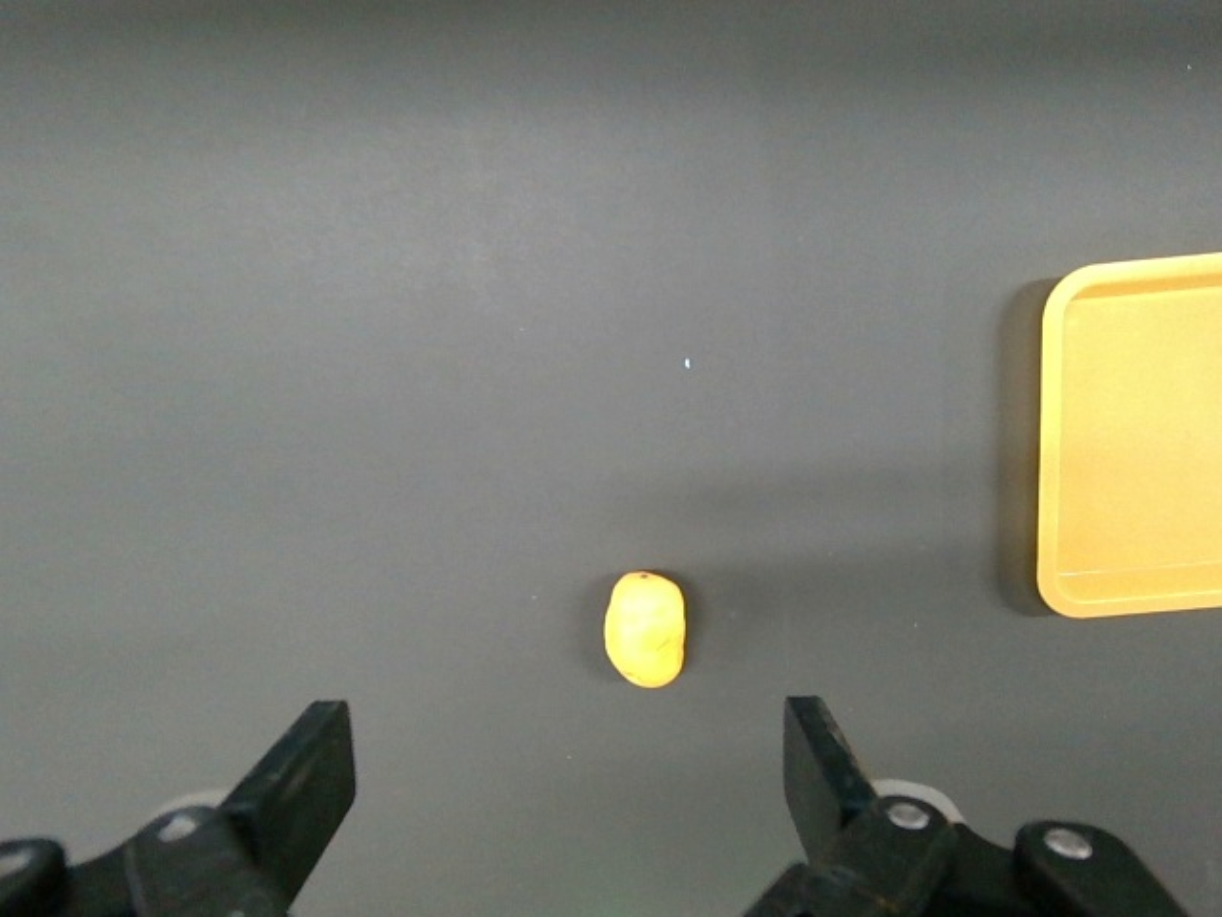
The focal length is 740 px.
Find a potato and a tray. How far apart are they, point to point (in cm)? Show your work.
Potato: at (648, 627), depth ~ 54.1 cm
Tray: at (1138, 440), depth ~ 55.2 cm
Offset in the image plane ~ 39.5 cm
Depth offset = 55.2 - 54.1 = 1.1 cm
Straight-line distance = sqrt(offset in the image plane**2 + depth offset**2) = sqrt(39.5**2 + 1.1**2) = 39.5 cm
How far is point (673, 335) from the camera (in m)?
0.546
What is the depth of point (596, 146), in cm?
52.2
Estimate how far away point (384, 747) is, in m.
0.611
